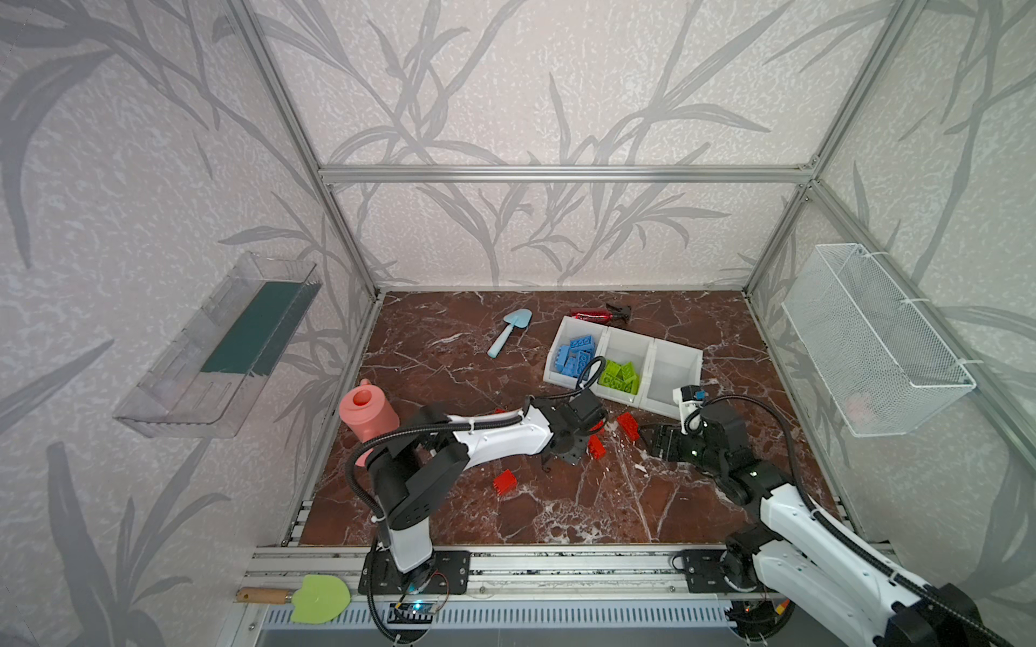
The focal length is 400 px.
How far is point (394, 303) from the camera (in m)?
1.21
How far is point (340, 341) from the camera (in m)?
1.11
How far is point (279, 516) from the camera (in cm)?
85.0
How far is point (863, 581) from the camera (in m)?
0.45
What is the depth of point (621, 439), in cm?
92.3
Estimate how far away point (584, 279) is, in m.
1.25
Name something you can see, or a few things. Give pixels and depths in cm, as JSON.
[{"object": "blue lego diagonal", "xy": [561, 356], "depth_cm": 104.2}, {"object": "red lego diagonal", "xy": [628, 422], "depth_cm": 92.8}, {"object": "blue lego horizontal", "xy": [587, 343], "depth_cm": 104.3}, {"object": "red lego", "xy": [505, 482], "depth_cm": 84.0}, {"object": "white wire basket", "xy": [859, 364], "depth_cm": 81.5}, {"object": "aluminium front rail", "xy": [522, 571], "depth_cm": 76.4}]
